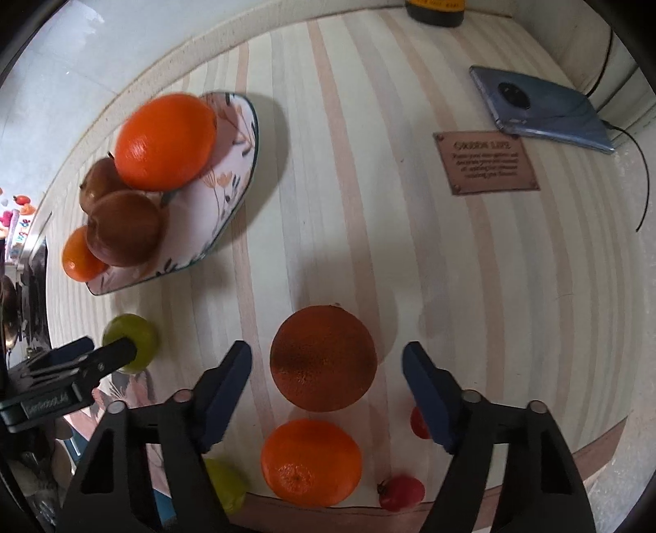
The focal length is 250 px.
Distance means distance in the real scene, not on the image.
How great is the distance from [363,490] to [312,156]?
9.87 inches

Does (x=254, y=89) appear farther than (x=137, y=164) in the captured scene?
Yes

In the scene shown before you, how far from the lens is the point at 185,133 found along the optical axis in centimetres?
12.4

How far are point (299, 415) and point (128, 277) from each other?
189mm

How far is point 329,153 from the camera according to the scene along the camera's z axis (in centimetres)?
15.8

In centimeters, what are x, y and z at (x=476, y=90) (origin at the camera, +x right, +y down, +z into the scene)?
(11.9, -14.9, 13.2)

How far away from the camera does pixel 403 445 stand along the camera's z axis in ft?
0.455

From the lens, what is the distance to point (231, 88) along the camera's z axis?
0.185 meters

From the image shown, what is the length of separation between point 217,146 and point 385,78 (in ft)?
0.474

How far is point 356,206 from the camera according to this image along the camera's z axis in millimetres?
152

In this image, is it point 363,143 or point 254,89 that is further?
point 254,89

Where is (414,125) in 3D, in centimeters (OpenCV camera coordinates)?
(6.1, -10.5, 14.5)

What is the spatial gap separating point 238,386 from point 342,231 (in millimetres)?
106

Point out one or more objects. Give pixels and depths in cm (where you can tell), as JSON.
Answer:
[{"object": "desk", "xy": [410, 229], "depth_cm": 14.4}, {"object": "brown label plate", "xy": [485, 162], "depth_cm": 13.2}, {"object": "blue phone", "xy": [545, 110]}, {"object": "dark bottle", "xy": [434, 12]}]

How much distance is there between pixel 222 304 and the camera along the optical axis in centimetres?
17.3

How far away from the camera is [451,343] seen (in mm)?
136

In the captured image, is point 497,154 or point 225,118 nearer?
point 497,154

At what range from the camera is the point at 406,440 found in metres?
0.138
